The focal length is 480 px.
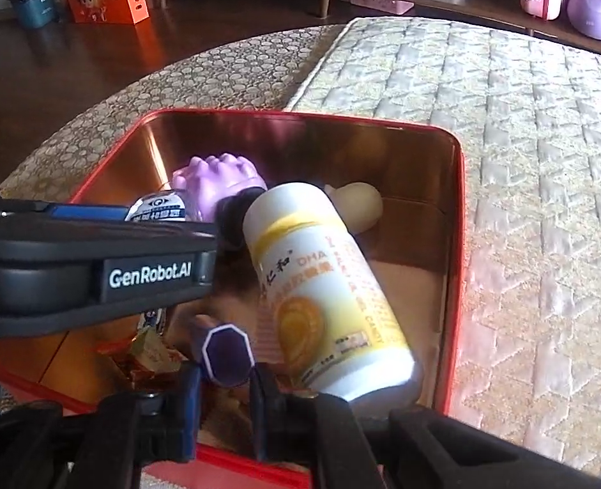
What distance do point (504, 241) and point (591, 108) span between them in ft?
0.69

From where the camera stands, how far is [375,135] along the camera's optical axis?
0.799 feet

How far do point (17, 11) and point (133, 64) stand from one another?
125.6 centimetres

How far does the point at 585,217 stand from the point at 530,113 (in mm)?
120

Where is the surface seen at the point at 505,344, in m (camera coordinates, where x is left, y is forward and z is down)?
(-0.102, 0.216, 0.048)

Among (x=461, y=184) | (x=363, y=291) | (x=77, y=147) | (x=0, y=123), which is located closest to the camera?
(x=363, y=291)

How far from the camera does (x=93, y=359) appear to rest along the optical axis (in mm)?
217

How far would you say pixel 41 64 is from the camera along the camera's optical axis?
1793mm

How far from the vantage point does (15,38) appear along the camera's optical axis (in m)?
2.18

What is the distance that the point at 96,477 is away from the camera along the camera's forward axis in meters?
0.06

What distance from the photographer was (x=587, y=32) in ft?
3.95

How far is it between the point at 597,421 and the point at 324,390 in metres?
0.14

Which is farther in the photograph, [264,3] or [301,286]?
[264,3]

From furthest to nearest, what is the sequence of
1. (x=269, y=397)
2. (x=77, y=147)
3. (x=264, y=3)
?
(x=264, y=3), (x=77, y=147), (x=269, y=397)

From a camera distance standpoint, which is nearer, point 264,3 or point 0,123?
point 0,123

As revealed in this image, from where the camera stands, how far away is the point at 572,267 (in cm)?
24.4

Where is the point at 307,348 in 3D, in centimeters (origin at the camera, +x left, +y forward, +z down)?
(-0.3, 15.6, 3.4)

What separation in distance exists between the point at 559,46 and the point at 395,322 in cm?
44.3

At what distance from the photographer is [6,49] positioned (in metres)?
2.07

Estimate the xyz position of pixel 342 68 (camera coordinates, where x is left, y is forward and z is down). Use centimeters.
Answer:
(-4.1, 40.4, -15.5)

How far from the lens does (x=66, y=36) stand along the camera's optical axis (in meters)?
2.00

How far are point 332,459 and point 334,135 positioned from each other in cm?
20.3

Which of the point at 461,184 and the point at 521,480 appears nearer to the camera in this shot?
the point at 521,480
